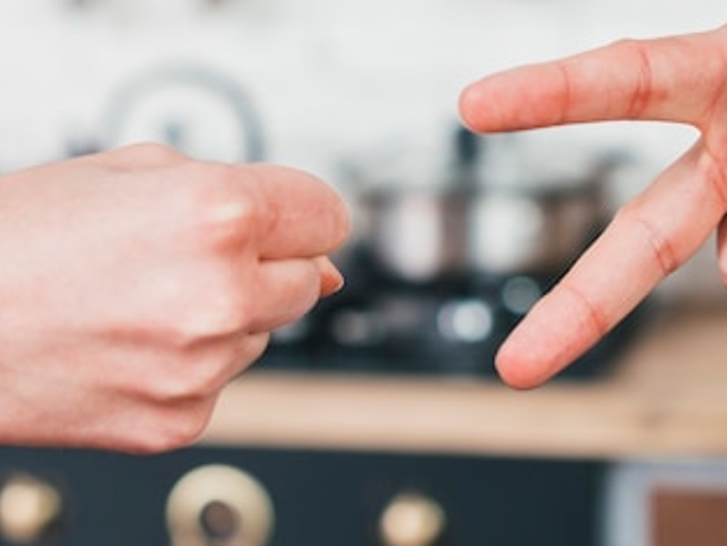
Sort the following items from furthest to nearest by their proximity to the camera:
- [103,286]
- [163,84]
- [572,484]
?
[163,84] > [572,484] > [103,286]

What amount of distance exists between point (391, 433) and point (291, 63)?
0.79 metres

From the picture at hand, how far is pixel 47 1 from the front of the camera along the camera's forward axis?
2372mm

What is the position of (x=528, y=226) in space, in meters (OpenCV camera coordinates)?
(0.18, -0.05, 1.81)

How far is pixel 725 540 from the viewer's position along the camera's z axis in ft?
5.35

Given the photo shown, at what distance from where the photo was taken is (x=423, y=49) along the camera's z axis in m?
2.27

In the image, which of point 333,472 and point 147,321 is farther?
point 333,472

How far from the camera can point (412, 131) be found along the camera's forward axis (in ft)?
7.53

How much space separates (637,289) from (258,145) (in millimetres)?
1324

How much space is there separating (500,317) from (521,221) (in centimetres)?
11

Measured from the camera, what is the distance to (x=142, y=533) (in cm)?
177

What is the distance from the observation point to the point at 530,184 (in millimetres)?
1820

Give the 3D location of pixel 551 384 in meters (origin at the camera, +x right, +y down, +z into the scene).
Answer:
(0.19, 0.12, 1.70)

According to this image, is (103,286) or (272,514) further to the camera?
(272,514)

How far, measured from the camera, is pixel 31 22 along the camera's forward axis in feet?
7.82

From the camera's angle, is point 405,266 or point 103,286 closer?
point 103,286

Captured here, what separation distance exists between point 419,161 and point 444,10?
15.0 inches

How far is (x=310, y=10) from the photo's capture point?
2297mm

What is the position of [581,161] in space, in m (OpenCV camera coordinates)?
(0.28, -0.14, 2.10)

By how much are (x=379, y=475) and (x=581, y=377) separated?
232mm

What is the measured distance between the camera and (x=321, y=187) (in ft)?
2.91

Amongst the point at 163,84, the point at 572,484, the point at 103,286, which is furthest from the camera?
the point at 163,84

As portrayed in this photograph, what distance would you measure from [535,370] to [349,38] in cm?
150
